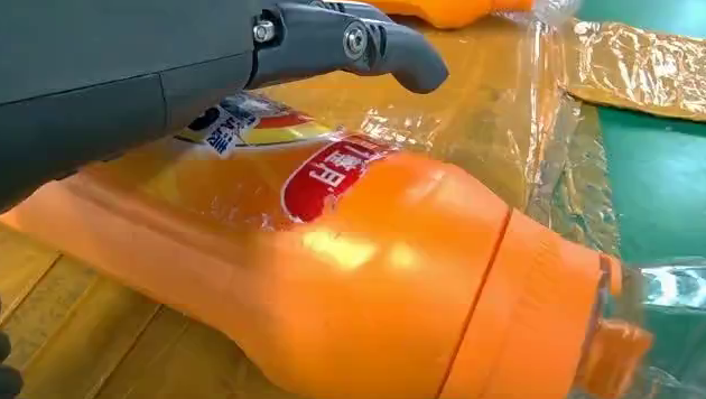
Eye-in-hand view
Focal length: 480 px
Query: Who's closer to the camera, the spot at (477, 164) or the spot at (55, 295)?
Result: The spot at (55, 295).
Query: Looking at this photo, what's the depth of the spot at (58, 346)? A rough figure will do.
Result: 14 centimetres.
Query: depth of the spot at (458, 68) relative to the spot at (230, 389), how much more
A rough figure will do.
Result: 16 centimetres.
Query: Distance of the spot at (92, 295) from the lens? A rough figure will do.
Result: 16 centimetres.
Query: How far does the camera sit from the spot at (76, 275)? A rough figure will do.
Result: 16 centimetres.
